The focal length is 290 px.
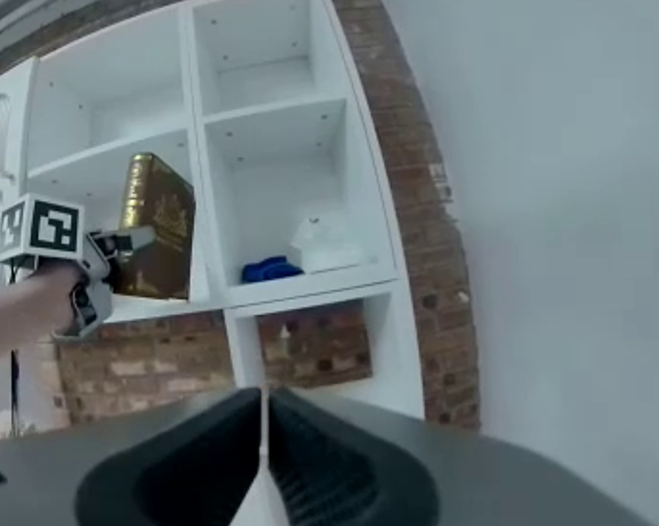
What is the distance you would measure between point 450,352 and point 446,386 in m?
0.10

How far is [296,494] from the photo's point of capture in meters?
0.09

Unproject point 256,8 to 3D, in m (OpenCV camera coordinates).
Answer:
(-0.132, -0.558, 0.488)

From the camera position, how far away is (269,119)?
47.8 cm

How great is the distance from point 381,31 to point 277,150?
2.076 ft

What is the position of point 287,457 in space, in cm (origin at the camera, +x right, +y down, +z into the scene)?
(-1.2, 7.1, 9.4)

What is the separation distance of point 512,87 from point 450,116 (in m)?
0.23

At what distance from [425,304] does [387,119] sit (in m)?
0.53

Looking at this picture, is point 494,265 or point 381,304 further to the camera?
point 494,265

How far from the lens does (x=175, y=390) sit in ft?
2.30

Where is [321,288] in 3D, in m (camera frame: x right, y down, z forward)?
(-0.011, 0.040, 0.451)

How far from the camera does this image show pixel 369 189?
0.47 m

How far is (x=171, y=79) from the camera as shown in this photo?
62.9 centimetres

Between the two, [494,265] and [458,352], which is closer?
[494,265]

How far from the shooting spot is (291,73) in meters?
0.69

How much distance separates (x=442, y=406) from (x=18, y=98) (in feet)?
4.43

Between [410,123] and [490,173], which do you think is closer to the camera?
[490,173]

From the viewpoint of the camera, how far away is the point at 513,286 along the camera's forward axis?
0.64 metres

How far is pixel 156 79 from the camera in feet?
1.99

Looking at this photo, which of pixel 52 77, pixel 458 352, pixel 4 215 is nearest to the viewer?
pixel 4 215

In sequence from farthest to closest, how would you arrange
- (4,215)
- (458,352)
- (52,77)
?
(458,352), (52,77), (4,215)

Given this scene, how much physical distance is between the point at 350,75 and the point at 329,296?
1.262ft

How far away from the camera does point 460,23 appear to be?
557 mm
